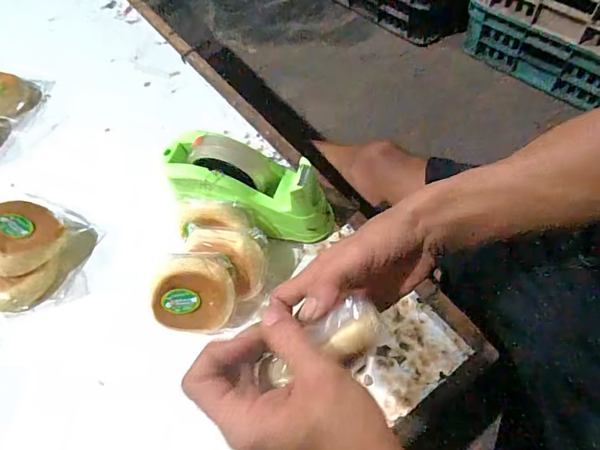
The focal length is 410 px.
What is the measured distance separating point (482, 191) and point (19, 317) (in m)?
0.53

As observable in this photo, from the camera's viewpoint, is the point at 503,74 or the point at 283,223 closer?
the point at 283,223

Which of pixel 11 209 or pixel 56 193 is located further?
pixel 56 193

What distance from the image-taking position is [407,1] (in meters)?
0.96

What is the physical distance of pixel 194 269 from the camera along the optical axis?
44.0 centimetres

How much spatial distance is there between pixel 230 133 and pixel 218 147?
0.19 m

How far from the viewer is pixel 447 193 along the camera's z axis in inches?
12.00

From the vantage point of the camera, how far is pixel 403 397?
1.400ft

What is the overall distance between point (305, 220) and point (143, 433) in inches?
11.02

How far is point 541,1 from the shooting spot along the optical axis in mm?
772

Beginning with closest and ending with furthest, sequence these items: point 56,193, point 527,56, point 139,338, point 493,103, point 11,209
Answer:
point 139,338
point 11,209
point 56,193
point 527,56
point 493,103

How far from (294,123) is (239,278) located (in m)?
0.58

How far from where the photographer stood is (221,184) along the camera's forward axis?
46.5cm

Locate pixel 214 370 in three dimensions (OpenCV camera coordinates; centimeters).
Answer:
(-4.7, 8.1, 23.4)

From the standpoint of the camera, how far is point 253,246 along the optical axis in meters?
0.46

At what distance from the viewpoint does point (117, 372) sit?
46.6 cm

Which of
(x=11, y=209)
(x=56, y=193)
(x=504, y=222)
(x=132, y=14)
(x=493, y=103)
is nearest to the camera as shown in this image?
(x=504, y=222)

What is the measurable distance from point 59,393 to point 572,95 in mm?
1063

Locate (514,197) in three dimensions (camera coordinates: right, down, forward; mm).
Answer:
(161, -21, 300)

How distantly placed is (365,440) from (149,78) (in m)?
0.67

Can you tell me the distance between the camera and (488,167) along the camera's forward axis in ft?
1.04

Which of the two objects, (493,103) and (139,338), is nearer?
(139,338)

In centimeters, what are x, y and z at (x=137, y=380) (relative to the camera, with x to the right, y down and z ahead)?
(-17.5, 16.9, 46.0)
